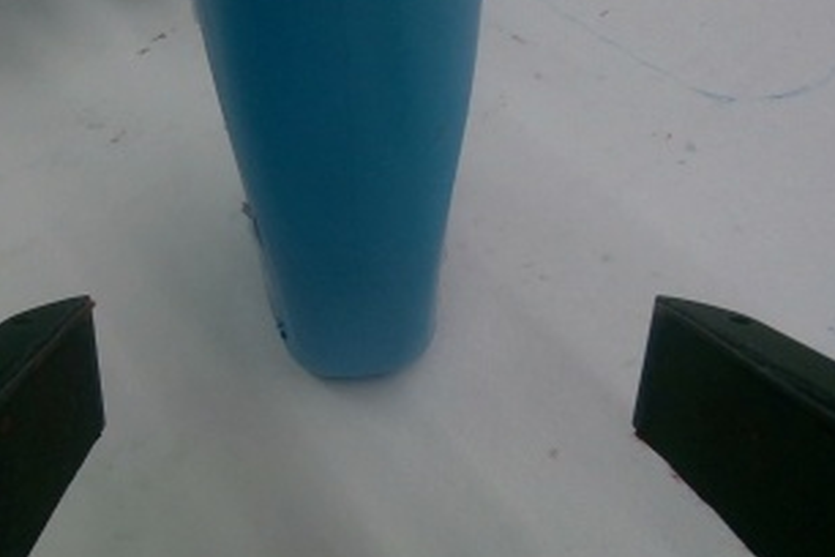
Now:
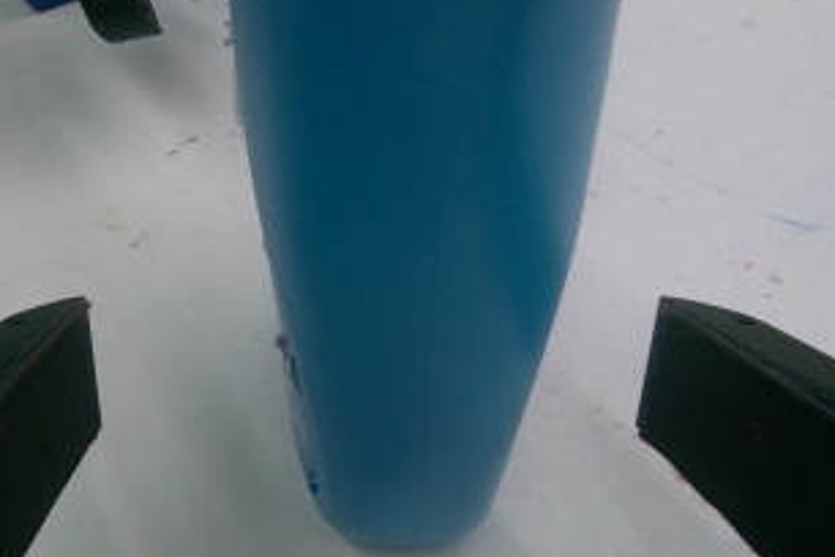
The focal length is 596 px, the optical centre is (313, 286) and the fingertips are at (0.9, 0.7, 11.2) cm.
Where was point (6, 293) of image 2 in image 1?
[1, 191]
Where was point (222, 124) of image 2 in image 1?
[188, 22]
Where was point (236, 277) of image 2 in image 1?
[210, 165]
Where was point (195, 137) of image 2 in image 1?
[163, 35]
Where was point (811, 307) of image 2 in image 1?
[719, 172]
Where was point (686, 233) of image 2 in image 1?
[618, 109]
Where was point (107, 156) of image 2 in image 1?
[78, 59]
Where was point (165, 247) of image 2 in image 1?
[143, 141]
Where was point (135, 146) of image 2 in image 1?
[103, 47]
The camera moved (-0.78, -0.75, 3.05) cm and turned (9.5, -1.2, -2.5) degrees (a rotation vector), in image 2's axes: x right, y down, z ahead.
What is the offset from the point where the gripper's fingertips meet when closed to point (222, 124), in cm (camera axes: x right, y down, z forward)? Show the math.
Same point in image 1: (188, 22)
Lens distortion: small
Corrected for the turn = (188, 22) rotated by (-9.5, 1.2, 2.5) degrees = (217, 129)
Disparity in x = 217 − 222 = -5 px, too small to triangulate
Depth by eye ≈ 33.4 cm
Right of the camera = (x − centre x) × depth ÷ focal length = (222 − 313) × 33.4 ÷ 596 = -5.1 cm
Down from the camera = (y − centre y) × depth ÷ focal length = (124 − 286) × 33.4 ÷ 596 = -9.1 cm
From the fingertips = (right, down, depth) − fingertips = (-5.1, -9.1, 33.4) − (0.9, 0.7, 11.2) = (-6.0, -9.8, 22.2) cm
Between the fingers? no
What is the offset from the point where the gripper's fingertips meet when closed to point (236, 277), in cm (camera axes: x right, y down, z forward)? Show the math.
Same point in image 1: (210, 165)
Lens distortion: small
Corrected for the turn = (210, 165) rotated by (-9.5, 1.2, 2.5) degrees = (228, 262)
Disparity in y = 262 − 277 = -15 px
Pixels from centre = 262 − 286 = -24 px
Depth = (focal length × move down − pixels from centre × move ahead) ÷ disparity = (596 × (-0.75) − (-24) × 3.05) ÷ (-15) = (-447 − (-73.2)) ÷ (-15) = -373.8 ÷ (-15) = 24.9 cm
Right of the camera = (x − centre x) × depth ÷ focal length = (236 − 313) × 24.9 ÷ 596 = -3.2 cm
Down from the camera = (y − centre y) × depth ÷ focal length = (277 − 286) × 24.9 ÷ 596 = -0.4 cm
From the fingertips = (right, down, depth) − fingertips = (-3.2, -0.4, 24.9) − (0.9, 0.7, 11.2) = (-4.1, -1.1, 13.7) cm
Between the fingers? no
